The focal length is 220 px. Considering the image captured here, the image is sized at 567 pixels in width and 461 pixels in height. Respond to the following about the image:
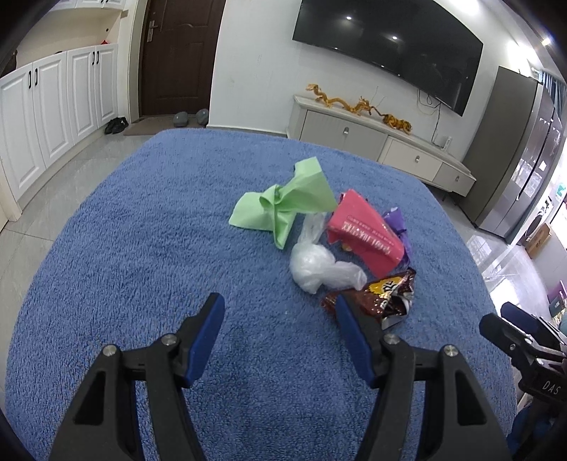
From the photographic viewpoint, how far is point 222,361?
0.124 metres

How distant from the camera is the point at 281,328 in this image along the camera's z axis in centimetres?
14.9

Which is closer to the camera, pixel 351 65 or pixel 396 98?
pixel 351 65

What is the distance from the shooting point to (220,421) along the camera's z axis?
95 mm

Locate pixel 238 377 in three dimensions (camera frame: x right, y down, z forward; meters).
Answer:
(-0.027, 0.089, 0.118)

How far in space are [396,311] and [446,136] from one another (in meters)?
2.165

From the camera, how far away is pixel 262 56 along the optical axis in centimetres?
105.8

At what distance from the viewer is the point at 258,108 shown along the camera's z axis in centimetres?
134.7

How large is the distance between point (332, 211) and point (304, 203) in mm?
26

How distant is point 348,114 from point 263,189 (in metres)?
1.246

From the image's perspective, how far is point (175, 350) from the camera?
0.227 ft

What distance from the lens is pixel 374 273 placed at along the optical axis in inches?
7.31

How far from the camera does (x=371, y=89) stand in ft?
3.958

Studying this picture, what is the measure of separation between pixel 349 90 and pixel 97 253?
5.424 ft

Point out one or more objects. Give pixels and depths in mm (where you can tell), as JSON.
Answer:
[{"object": "brown snack wrapper", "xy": [383, 294], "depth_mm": 141}, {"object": "pink packet", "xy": [365, 234], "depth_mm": 173}, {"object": "clear plastic bag", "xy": [319, 266]}, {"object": "blue carpet", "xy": [142, 248], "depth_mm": 170}]

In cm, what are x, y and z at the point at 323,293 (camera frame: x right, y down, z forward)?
(3.6, 4.5, 17.5)

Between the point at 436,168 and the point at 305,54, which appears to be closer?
the point at 305,54

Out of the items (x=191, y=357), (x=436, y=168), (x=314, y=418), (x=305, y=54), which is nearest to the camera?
(x=191, y=357)
